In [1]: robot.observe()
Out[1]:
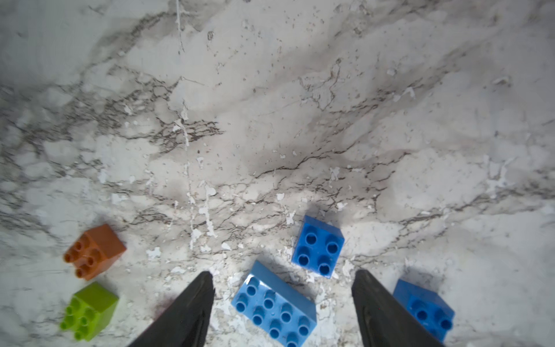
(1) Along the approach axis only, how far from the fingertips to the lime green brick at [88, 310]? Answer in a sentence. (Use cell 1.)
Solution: In the gripper's forward direction, the gap from the tips to the lime green brick at [88, 310] measures 1.6 in.
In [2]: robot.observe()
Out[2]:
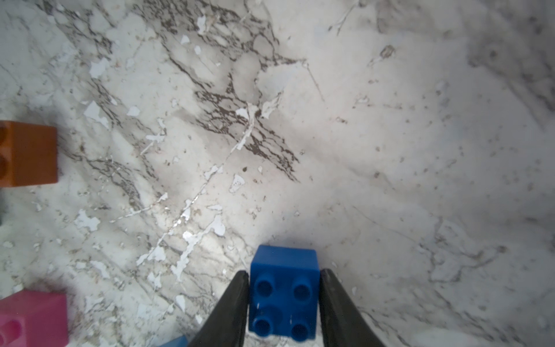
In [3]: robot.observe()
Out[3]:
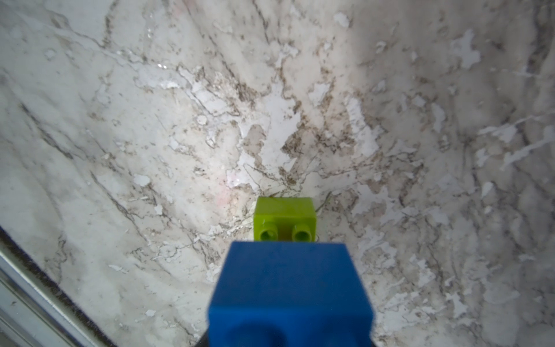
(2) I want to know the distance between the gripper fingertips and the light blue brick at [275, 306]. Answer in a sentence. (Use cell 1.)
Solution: The light blue brick at [275, 306] is located 2.9 in from the end effector's fingertips.
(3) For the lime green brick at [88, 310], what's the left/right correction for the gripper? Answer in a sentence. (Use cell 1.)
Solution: Lining my fingers up with the lime green brick at [88, 310] takes a sideways move of 6.8 in left.
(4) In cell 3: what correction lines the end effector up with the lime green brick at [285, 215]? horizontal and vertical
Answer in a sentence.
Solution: In the plane perpendicular to the gripper's axis, the tool must move to align with the lime green brick at [285, 215] by 0.1 in right and 1.1 in up.
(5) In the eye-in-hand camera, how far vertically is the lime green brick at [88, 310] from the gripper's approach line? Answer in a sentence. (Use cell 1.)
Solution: Measured in the wrist cam image, the lime green brick at [88, 310]'s vertical distance from the end effector's aim line is 3.7 in down.
